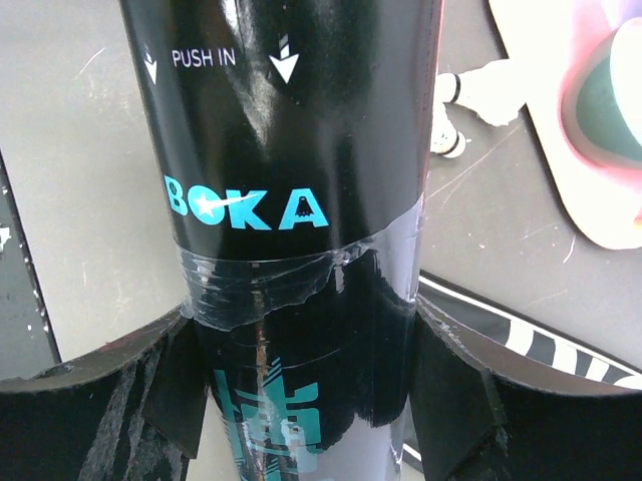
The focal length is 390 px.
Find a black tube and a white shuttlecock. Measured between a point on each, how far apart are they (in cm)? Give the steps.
Black tube: pixel (288, 107), depth ≈ 6.4 cm
White shuttlecock: pixel (489, 90), depth ≈ 38.5 cm
Offset in the image plane ≈ 21.4 cm
Depth offset = 38.5 - 6.4 = 32.1 cm
Total distance = sqrt(offset in the image plane^2 + depth offset^2) = sqrt(21.4^2 + 32.1^2) = 38.6 cm
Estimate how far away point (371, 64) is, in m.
0.066
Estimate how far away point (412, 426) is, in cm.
32.3
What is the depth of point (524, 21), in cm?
43.5
